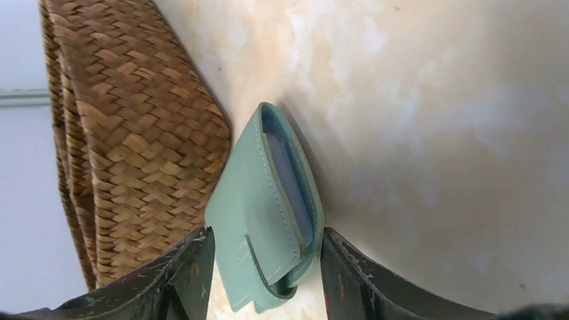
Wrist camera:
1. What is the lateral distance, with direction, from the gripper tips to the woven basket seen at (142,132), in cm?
left: 6.6 cm
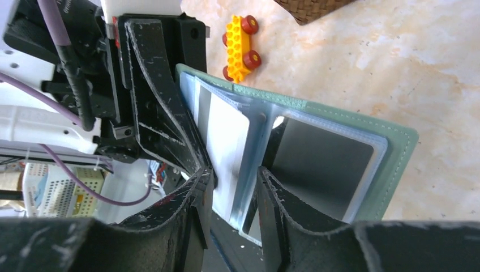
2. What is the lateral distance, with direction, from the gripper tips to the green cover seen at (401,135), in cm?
right: 8.0 cm
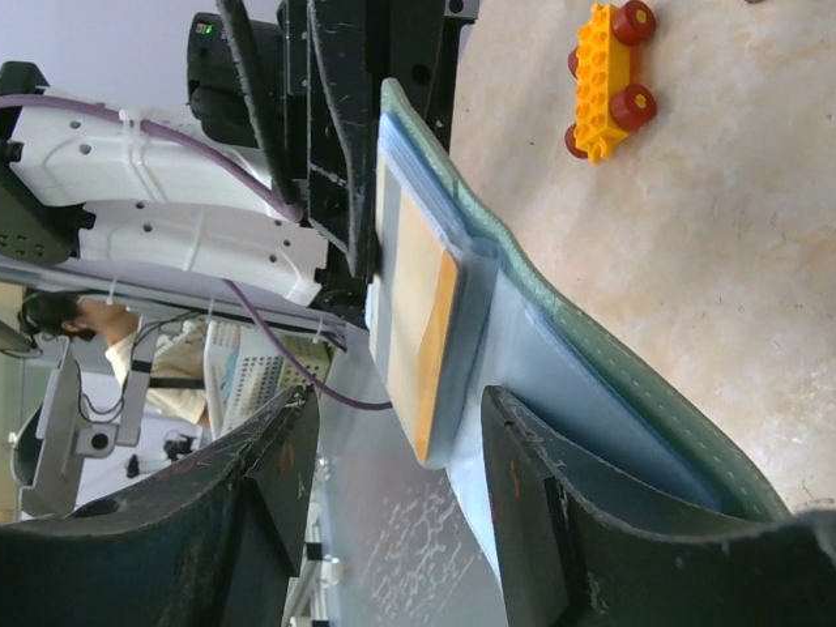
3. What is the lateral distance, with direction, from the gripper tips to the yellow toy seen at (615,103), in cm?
right: 13.6 cm
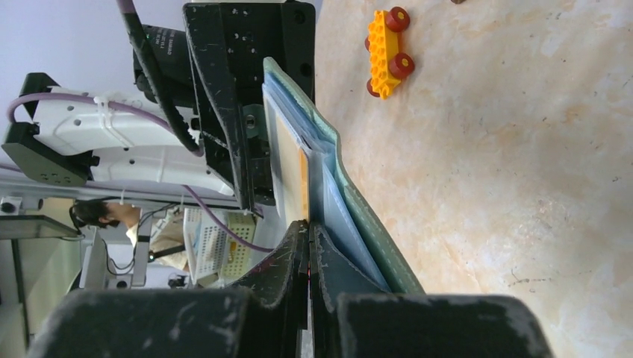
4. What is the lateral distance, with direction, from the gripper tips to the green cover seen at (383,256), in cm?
right: 2.5 cm
